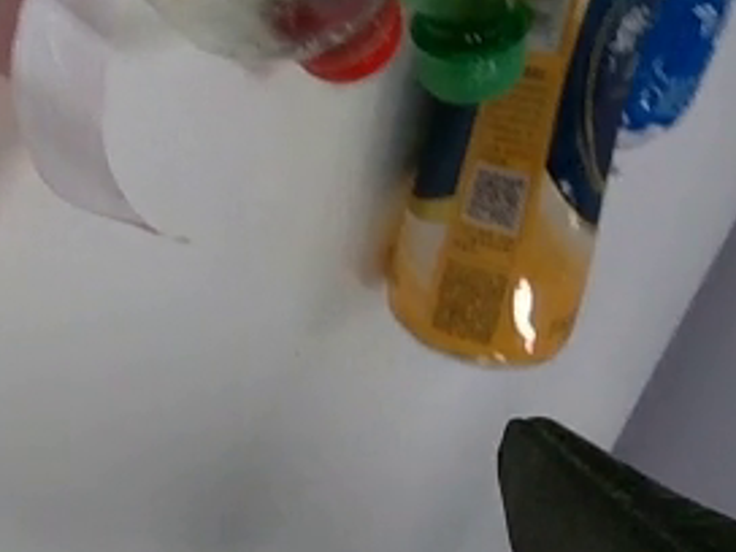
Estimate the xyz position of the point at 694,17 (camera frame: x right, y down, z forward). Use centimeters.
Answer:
(10.2, -8.1, 34.8)

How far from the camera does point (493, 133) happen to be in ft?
1.073

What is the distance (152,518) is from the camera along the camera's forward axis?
0.320 meters

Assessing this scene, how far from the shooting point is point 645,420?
83.1 cm

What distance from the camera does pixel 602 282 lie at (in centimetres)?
56.7

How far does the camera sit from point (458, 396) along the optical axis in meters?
0.478

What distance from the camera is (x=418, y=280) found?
0.357 m

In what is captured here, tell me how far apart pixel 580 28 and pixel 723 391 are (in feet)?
1.875

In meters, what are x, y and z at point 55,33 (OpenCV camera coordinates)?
(-0.064, -0.049, 0.212)

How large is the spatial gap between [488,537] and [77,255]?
16.44 inches

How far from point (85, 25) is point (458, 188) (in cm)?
15.1

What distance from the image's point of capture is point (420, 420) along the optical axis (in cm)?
45.5

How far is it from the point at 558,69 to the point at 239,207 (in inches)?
3.95

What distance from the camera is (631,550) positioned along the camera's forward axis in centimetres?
9.8

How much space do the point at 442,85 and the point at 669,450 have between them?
0.597 meters

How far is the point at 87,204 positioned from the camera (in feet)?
0.790

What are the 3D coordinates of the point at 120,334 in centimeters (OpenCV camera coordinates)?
(-6.5, 1.5, 27.0)

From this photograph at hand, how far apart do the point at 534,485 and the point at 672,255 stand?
54.8cm
